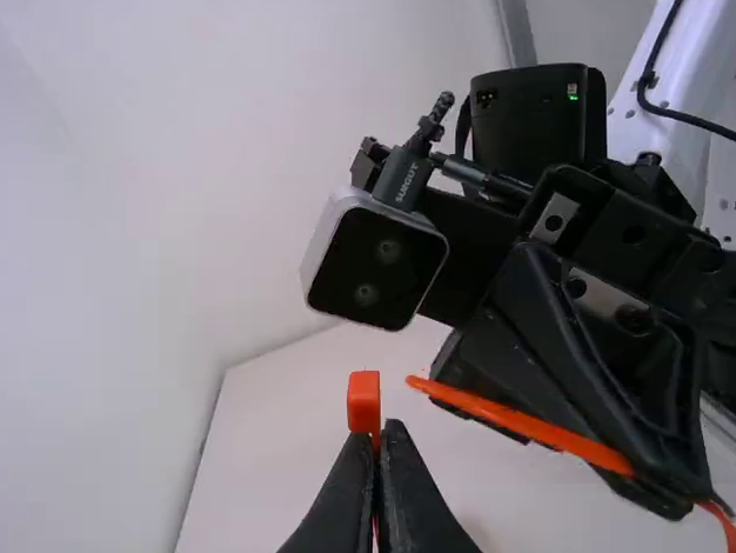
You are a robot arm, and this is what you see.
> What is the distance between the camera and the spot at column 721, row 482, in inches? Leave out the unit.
17.0
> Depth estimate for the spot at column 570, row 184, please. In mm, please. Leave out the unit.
154
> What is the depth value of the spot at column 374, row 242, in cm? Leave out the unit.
14.9
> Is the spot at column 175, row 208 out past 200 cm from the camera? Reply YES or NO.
NO.
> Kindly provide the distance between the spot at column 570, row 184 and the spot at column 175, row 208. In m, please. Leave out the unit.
0.844
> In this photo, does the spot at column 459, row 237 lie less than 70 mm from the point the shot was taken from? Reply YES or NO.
NO.
